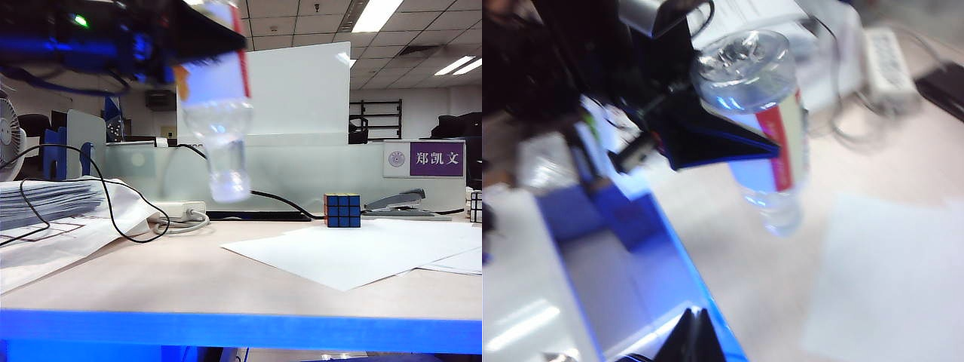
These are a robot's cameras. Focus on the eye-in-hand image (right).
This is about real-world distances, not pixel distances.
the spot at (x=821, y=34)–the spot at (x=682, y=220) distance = 39 centimetres
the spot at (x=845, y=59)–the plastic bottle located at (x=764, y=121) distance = 40 centimetres
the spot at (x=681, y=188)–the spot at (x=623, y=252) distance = 99 centimetres
